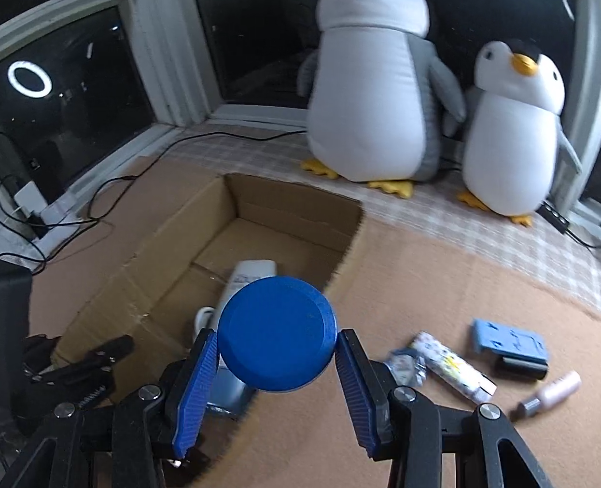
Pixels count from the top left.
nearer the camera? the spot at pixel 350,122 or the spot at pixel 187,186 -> It looks like the spot at pixel 350,122 is nearer.
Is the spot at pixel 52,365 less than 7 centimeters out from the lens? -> no
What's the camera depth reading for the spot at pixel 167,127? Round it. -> It's roughly 58 centimeters from the lens.
